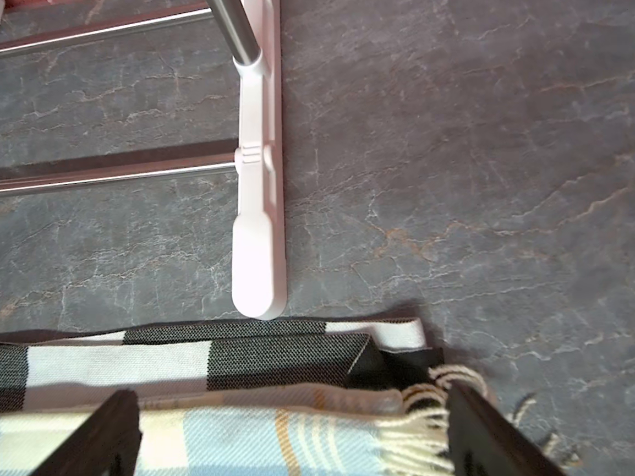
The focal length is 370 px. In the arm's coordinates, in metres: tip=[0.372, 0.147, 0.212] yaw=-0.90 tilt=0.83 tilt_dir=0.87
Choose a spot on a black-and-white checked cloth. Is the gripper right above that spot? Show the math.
Black-and-white checked cloth: pixel (269, 356)
Spot straight below the gripper: (345, 368)
Error right in the image ≈ -0.057 m
Error up in the image ≈ 0.007 m
Image right, in the arm's axes = (cos(yaw), sin(yaw)) = (cos(-0.90), sin(-0.90)) = (0.622, -0.783)
Image up, in the arm's axes = (-sin(yaw), cos(yaw)) = (0.783, 0.622)
Move = error right × image right + error up × image up = -0.057 × (0.622, -0.783) + 0.007 × (0.783, 0.622) = (-0.030, 0.049) m
Goal = tip + move = (0.372, 0.147) + (-0.030, 0.049) = (0.342, 0.196) m
Length of the move = √((-0.030)² + 0.049²) = 0.057 m
Lined up (within 0.02 m)? 0.057 ≥ 0.02, so no
